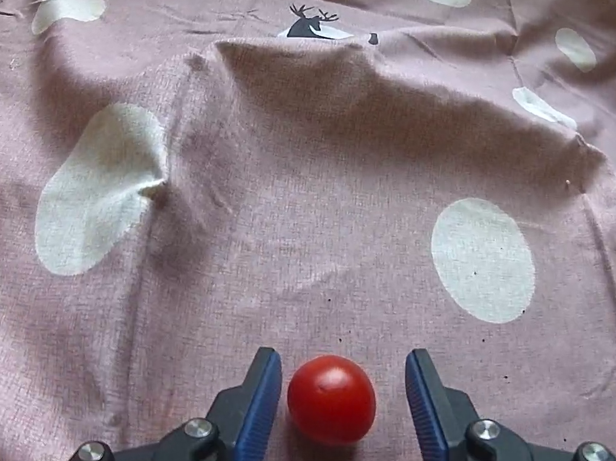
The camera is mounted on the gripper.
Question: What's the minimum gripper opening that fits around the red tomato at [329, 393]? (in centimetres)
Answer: Roughly 2.8cm.

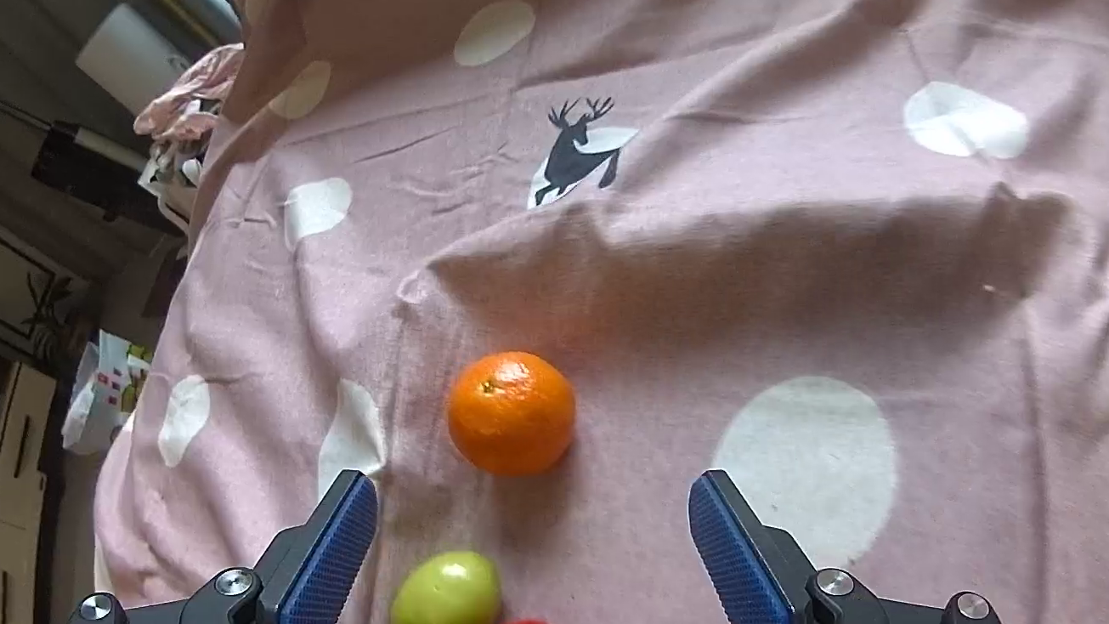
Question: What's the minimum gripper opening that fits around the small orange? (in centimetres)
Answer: Roughly 4.5cm.

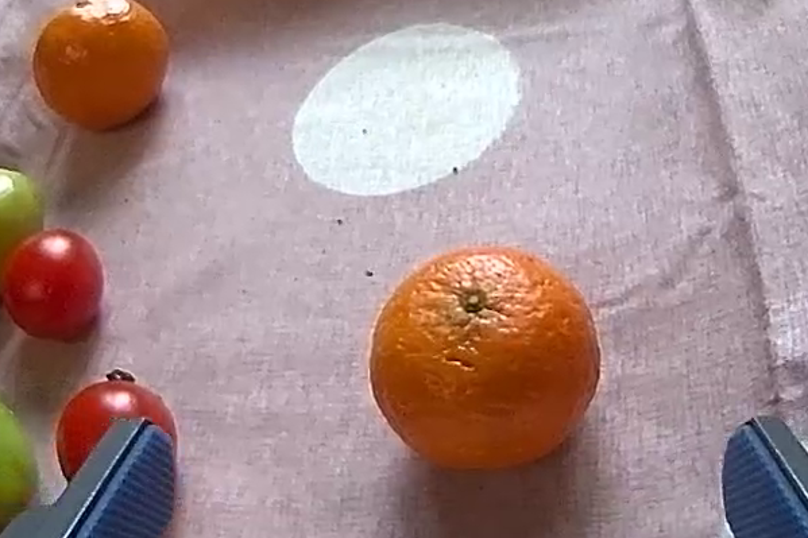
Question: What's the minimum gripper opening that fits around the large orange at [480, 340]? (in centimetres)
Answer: Roughly 4.1cm.

